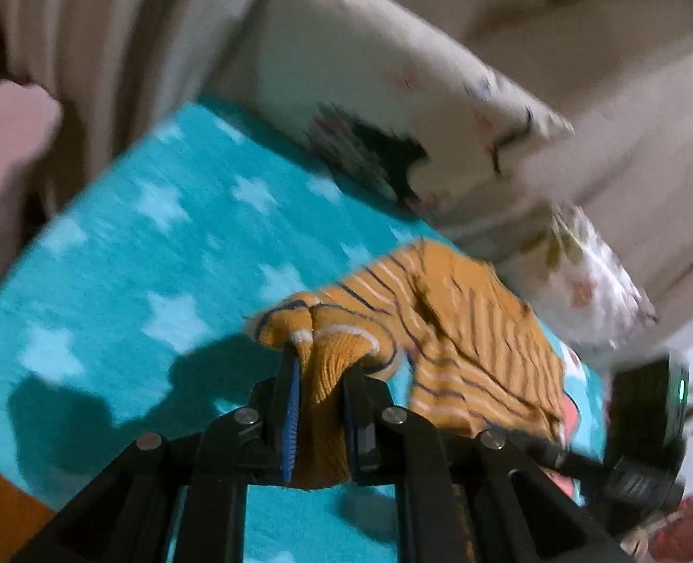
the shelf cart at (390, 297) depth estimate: no shelf cart visible
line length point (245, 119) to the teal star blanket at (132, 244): 9.9 inches
